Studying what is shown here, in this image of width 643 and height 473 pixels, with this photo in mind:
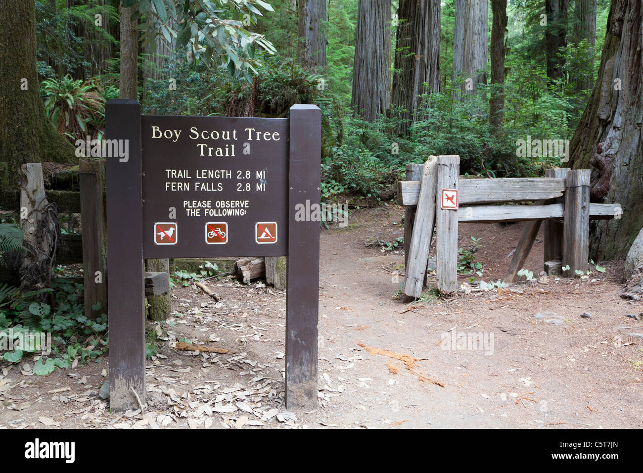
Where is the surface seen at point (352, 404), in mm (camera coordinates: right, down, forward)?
(247, 1327, 3707)

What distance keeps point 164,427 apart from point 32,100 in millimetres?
4349

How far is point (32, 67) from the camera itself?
18.4 feet

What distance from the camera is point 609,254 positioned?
23.4 ft

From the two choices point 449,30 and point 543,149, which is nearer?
point 543,149

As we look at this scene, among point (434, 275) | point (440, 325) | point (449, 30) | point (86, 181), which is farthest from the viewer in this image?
point (449, 30)

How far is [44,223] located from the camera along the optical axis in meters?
4.60

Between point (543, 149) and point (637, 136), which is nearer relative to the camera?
point (637, 136)

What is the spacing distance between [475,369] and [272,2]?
17.6m

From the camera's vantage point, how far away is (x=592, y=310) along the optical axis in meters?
5.34

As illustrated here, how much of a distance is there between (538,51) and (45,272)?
18.0 m

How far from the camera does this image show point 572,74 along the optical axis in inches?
552

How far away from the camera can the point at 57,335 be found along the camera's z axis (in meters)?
4.43

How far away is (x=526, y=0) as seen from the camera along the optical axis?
61.2 feet

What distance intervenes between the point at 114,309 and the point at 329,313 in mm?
3122

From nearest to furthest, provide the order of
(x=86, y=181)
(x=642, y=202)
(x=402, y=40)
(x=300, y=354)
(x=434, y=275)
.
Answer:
(x=300, y=354) < (x=86, y=181) < (x=642, y=202) < (x=434, y=275) < (x=402, y=40)

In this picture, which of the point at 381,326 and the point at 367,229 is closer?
the point at 381,326

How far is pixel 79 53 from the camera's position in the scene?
1609 centimetres

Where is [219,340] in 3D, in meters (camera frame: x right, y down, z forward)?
(-1.06, 1.08, 4.93)

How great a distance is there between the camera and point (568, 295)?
6.01 meters

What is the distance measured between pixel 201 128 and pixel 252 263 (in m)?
3.66

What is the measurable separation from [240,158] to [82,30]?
17.4 m

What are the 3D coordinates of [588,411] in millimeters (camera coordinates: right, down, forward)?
(1996, 1309, 3514)
